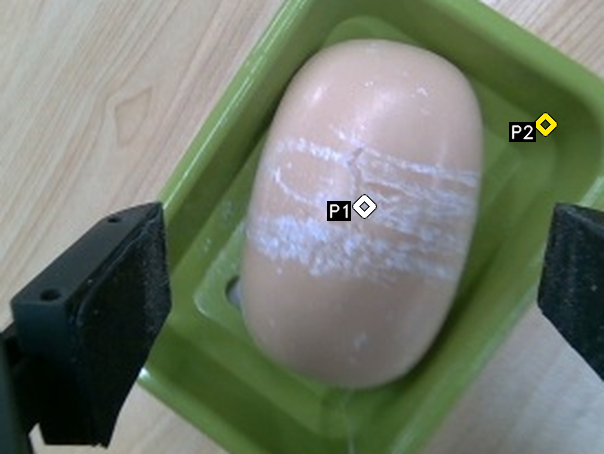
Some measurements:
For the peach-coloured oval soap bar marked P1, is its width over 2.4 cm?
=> Yes
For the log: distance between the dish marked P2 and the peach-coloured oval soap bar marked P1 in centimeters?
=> A straight line from the dish marked P2 to the peach-coloured oval soap bar marked P1 would be 6.1 cm long.
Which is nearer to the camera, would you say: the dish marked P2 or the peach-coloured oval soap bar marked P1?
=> From the camera's viewpoint, the closer of the dish marked P2 and the peach-coloured oval soap bar marked P1 is the peach-coloured oval soap bar.
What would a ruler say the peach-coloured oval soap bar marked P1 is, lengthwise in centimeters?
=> The longest visible dimension of the peach-coloured oval soap bar marked P1 is 7.9 cm.
